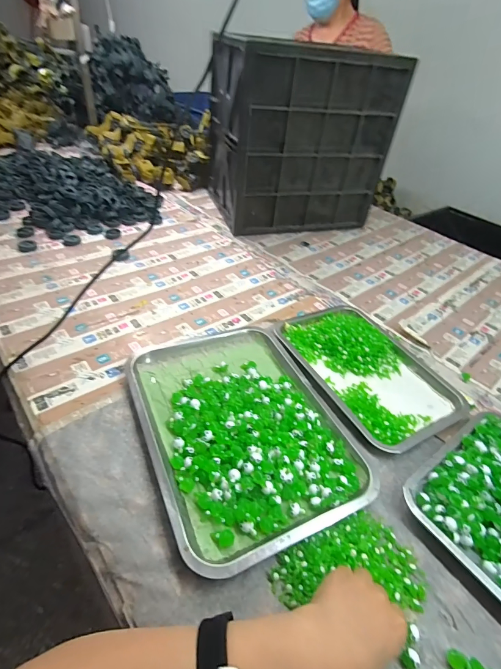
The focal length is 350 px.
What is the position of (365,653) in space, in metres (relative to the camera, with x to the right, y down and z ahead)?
(0.087, 0.241, 0.266)

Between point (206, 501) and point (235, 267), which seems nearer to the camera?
point (206, 501)

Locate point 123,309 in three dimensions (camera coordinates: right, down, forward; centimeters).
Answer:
(-24.5, -4.8, 67.8)

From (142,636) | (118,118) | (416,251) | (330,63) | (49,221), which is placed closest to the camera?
(142,636)

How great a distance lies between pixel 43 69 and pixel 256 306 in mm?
2032

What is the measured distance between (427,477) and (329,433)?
133 mm

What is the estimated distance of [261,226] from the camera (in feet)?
3.206

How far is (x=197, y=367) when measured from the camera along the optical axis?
1.915ft

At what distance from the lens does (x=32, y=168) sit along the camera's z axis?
3.399ft

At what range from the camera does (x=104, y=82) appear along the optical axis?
4.719 ft

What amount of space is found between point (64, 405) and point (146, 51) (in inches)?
71.96

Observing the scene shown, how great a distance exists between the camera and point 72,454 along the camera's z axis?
0.444 metres

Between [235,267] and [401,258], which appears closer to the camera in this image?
[235,267]

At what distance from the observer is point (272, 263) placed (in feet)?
2.878

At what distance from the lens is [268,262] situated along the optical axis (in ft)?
2.887

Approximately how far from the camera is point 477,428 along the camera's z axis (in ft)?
1.719

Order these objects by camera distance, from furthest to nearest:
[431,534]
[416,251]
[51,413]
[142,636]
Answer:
[416,251], [51,413], [431,534], [142,636]

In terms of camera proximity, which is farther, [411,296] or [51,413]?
[411,296]

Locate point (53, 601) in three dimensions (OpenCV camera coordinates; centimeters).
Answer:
(-50.3, 68.1, 89.7)

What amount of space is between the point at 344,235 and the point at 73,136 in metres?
1.118

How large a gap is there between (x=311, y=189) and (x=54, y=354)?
74.9 centimetres

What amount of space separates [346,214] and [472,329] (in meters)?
0.481

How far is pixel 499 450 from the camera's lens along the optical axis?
477 mm
